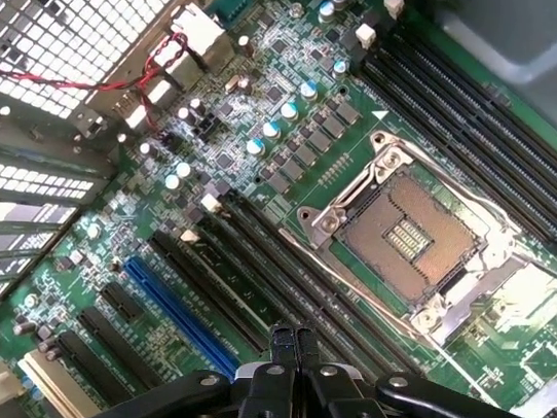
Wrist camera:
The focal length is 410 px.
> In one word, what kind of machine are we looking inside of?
Computer
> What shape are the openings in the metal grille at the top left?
The openings in the grille look roughly square.
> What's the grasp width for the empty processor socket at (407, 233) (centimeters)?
5.7
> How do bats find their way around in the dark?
Many bats use echolocation, making high-pitched calls and listening for the echoes.
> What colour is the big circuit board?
Green
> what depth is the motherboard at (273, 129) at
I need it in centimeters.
21.5
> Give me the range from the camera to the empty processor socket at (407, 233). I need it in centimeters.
21.2
